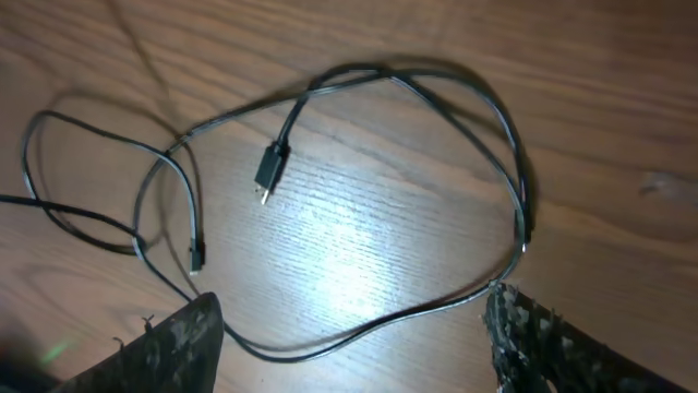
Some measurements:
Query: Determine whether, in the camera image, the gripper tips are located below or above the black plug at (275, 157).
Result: Below.
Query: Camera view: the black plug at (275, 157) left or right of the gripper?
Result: Left.
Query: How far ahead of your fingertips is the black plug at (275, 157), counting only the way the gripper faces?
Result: About 15.6 cm.
